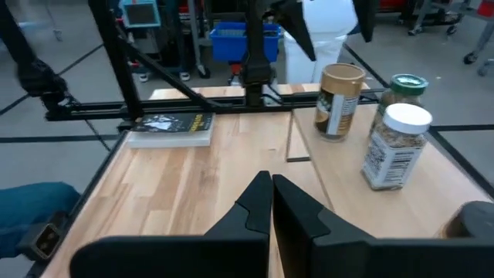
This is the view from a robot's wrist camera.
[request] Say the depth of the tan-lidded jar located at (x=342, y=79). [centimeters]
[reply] 34.8 cm
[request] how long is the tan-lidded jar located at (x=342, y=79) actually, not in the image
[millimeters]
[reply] 117 mm
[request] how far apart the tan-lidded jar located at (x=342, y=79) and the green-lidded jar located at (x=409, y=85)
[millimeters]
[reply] 85 mm
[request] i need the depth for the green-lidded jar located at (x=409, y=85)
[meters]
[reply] 0.329 m
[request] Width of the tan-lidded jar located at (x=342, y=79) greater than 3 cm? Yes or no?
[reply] yes
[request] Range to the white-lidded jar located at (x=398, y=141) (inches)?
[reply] 10.9 in
